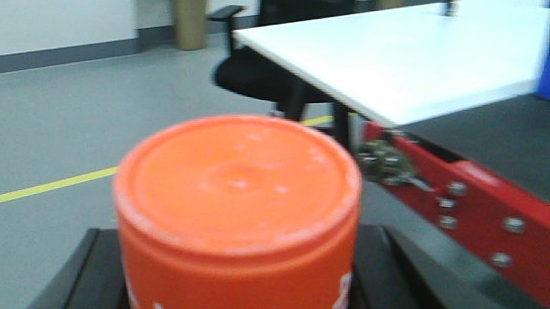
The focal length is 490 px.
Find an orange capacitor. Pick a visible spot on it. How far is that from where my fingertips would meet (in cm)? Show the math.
Where the fingertips would meet: at (234, 246), depth ~ 12.0 cm
Orange capacitor: at (235, 191), depth ~ 10.1 cm
Ahead = object depth - fingertip depth = 10.1 - 12.0 = -1.9 cm
Right of the fingertips ~ 0.0 cm
Down from the fingertips ~ -1.6 cm
Straight-line distance = sqrt(ahead**2 + right**2 + down**2) = sqrt((-1.9)**2 + 0.0**2 + (-1.6)**2) = 2.5 cm
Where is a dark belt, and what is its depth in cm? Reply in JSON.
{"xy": [501, 137], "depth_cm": 76.2}
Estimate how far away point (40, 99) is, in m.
3.089
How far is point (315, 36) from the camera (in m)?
1.355
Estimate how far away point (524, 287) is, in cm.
60.0
